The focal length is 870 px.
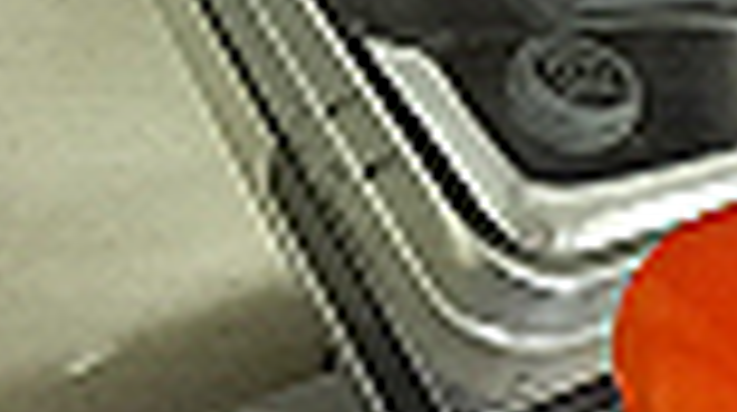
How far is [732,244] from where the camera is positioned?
14.3 centimetres

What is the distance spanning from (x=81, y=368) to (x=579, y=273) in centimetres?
66.8

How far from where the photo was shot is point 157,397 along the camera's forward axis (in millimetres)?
886

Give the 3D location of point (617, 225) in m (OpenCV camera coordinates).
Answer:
(0.087, 0.007, 0.297)

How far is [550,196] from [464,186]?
0.098 feet

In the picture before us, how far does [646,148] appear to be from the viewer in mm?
322

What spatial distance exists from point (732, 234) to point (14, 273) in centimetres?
78.3

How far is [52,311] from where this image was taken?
2.777 ft

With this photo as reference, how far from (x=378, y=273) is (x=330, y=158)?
58mm

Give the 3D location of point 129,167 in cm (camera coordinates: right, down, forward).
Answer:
(-22.2, -3.8, 87.3)

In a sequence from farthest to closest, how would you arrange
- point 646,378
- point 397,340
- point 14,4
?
point 14,4 > point 397,340 > point 646,378

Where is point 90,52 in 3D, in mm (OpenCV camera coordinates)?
(-255, -145, 859)

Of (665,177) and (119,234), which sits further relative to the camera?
(119,234)

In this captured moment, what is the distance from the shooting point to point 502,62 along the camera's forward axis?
336 mm

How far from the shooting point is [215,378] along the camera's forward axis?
90.9 centimetres

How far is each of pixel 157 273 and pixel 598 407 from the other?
0.639 meters

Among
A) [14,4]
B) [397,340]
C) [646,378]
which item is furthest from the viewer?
[14,4]

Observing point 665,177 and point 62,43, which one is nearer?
point 665,177

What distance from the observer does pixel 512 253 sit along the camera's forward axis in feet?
0.933

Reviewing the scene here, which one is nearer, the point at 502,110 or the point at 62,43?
the point at 502,110

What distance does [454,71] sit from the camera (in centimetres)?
33.2

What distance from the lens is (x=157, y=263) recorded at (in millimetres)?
884

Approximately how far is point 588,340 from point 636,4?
19.5 centimetres
